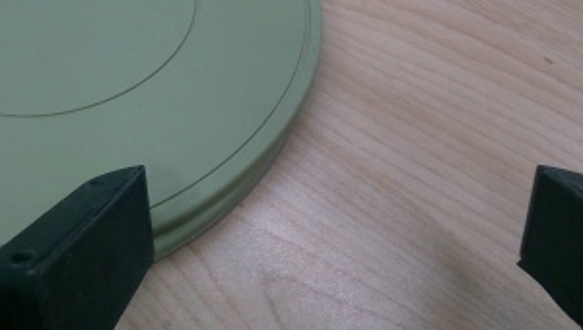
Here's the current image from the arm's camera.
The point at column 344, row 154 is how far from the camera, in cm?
The z-distance from the camera to the point at column 344, row 154 is 12.8 cm.
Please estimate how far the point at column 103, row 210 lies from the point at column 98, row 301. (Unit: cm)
Measured in 3D, the distance from the point at column 103, row 210 to the point at column 98, row 301 is 1.4 cm.
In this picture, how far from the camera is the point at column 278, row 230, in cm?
Along the camera's viewing axis, the point at column 278, row 230 is 11.6 cm out.
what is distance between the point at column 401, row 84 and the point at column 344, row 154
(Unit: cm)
A string stretched from the point at column 401, row 84 to the point at column 344, row 154 would measure 3.5 cm.
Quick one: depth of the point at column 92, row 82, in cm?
The camera is separated from the point at column 92, row 82 by 10.5 cm.
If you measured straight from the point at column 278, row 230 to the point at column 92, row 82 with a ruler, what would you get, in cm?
The 3D distance between the point at column 278, row 230 and the point at column 92, row 82 comes to 6.1 cm.
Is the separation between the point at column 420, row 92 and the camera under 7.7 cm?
No
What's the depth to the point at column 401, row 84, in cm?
The point at column 401, row 84 has a depth from the camera of 14.2 cm.
